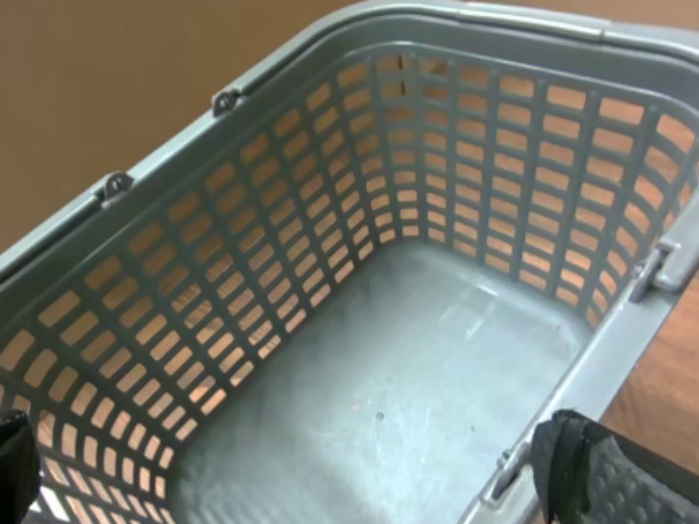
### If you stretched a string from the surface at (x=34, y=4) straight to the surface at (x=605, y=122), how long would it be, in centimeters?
44.1 centimeters

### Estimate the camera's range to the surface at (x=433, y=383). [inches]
18.5 inches

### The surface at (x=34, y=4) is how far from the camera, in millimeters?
401 millimeters

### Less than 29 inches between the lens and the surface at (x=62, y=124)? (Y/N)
Y

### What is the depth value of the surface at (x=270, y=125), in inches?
15.9 inches

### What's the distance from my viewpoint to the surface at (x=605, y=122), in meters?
0.352 meters

